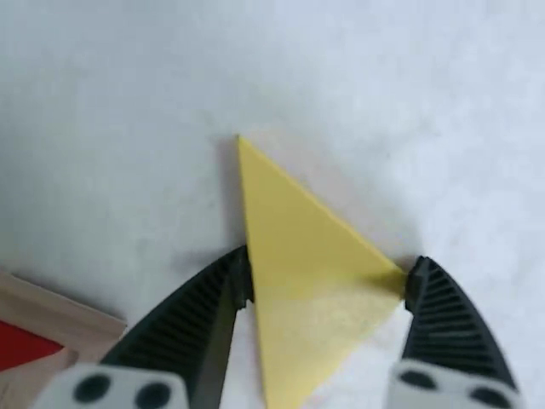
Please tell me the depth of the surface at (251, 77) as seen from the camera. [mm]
103 millimetres
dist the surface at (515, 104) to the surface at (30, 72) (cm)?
13.1 centimetres
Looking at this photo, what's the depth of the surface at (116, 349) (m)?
0.083 metres
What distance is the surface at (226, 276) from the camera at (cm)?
10.7 centimetres
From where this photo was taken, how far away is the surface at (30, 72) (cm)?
10.3 centimetres
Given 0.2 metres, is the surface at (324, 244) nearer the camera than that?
Yes
